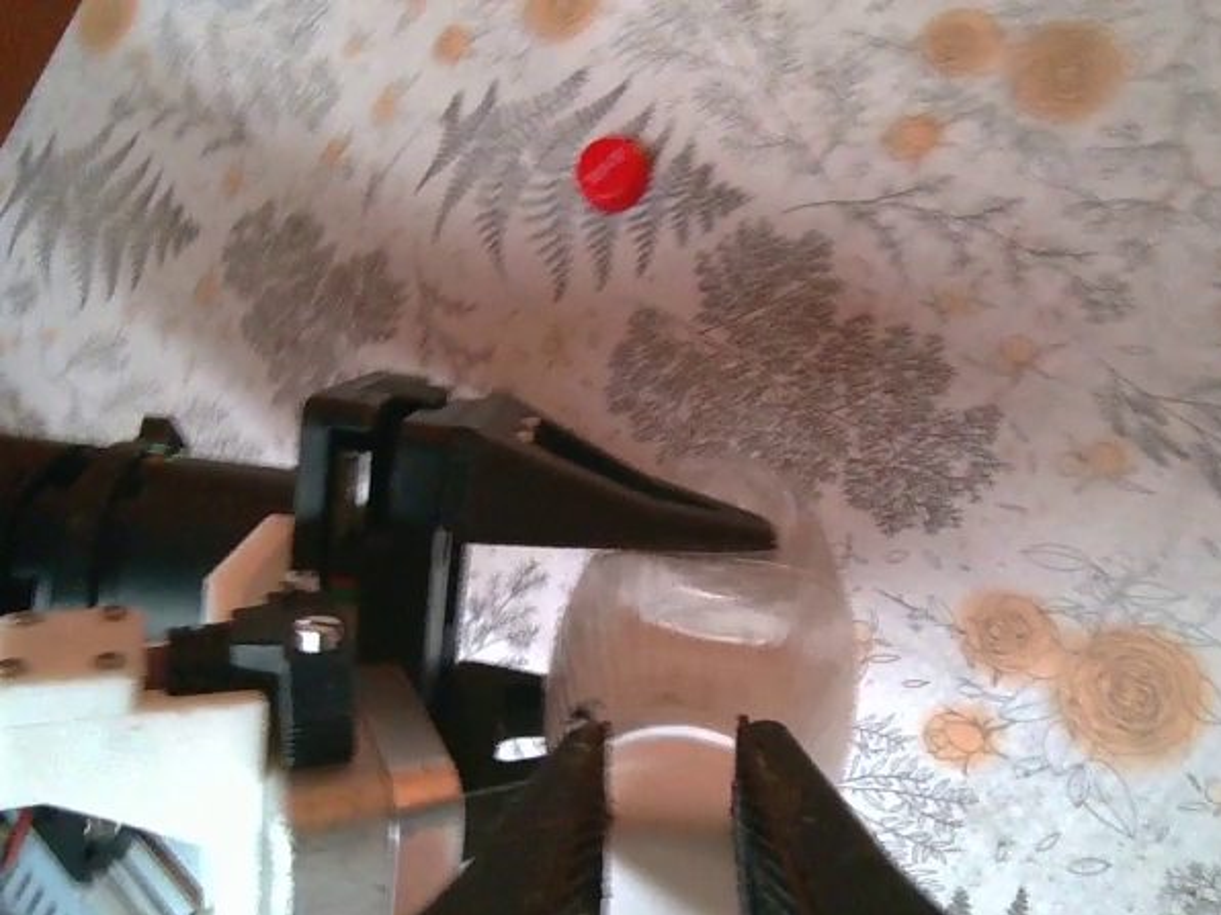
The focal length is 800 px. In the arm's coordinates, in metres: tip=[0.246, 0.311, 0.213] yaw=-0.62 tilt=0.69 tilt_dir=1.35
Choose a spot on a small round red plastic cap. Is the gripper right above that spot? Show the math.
Small round red plastic cap: at (611, 172)
Where the gripper would land: (843, 672)
Error right in the picture ≈ -0.081 m
Error up in the picture ≈ 0.200 m
Picture right, in the arm's axes = (cos(yaw), sin(yaw)) = (cos(-0.62), sin(-0.62)) = (0.814, -0.581)
Picture up, in the arm's axes = (-sin(yaw), cos(yaw)) = (0.581, 0.814)
Move = error right * picture right + error up * picture up = -0.081 * (0.814, -0.581) + 0.200 * (0.581, 0.814) = (0.050, 0.210) m
New position = tip + move = (0.246, 0.311) + (0.050, 0.210) = (0.296, 0.521) m
Distance to move = sqrt(0.050^2 + 0.210^2) = 0.216 m
Lined up (within 0.02 m)? 0.216 >= 0.02, so no
